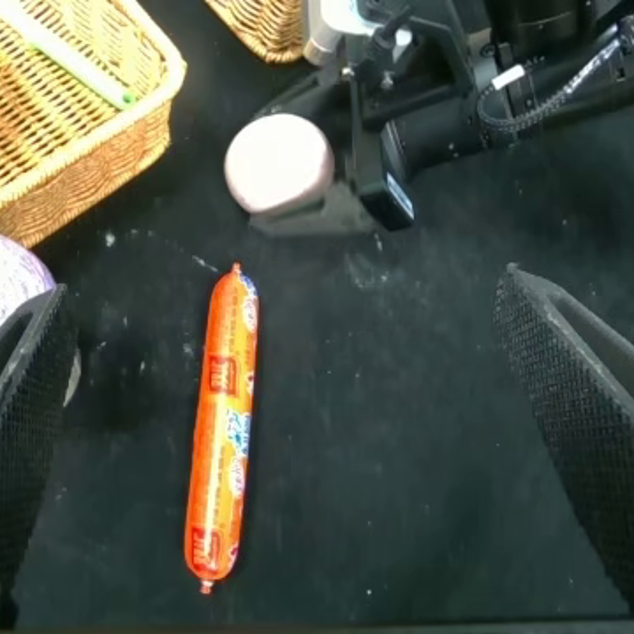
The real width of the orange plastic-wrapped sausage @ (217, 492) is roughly 1.1in.
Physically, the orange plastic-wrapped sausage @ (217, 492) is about 6.9in in length.
